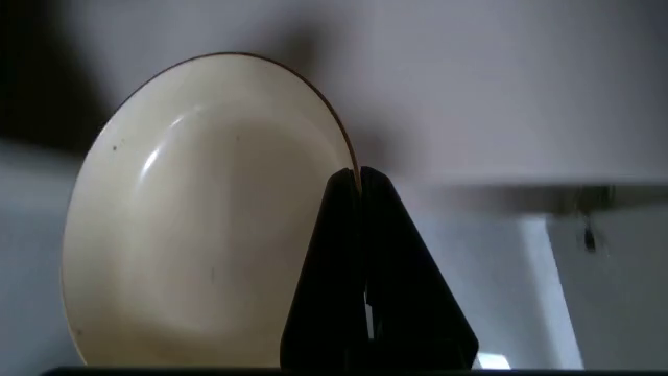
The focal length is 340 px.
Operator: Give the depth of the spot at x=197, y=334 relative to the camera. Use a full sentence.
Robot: In this image, the depth of the spot at x=197, y=334 is roughly 7 inches.
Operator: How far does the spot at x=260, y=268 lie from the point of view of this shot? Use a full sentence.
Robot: Looking through the camera, the spot at x=260, y=268 is about 7 inches away.
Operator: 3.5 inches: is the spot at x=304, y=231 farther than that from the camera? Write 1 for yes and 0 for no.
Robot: 1
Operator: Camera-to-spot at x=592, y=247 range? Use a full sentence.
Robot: The estimated depth of the spot at x=592, y=247 from the camera is 15 inches.
